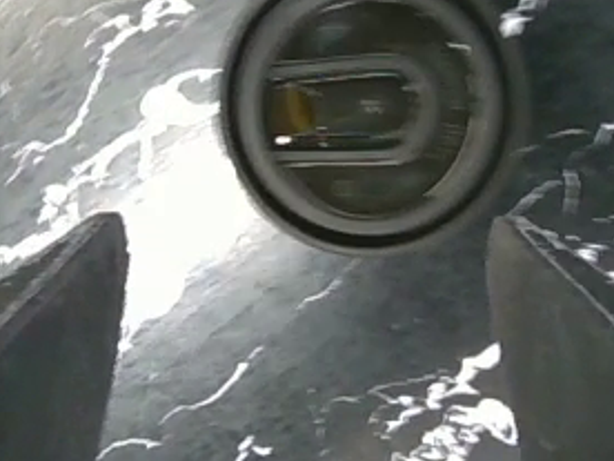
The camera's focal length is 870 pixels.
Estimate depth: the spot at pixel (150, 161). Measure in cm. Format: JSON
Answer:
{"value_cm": 35.2}
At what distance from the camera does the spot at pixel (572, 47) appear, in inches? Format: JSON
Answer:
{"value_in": 13.0}
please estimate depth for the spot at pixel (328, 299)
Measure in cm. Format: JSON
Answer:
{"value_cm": 35.9}
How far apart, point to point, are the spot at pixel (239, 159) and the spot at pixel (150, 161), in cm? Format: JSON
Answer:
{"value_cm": 11.1}
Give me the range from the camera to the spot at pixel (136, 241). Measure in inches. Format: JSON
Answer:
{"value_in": 14.1}
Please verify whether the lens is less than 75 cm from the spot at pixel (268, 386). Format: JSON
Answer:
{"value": true}
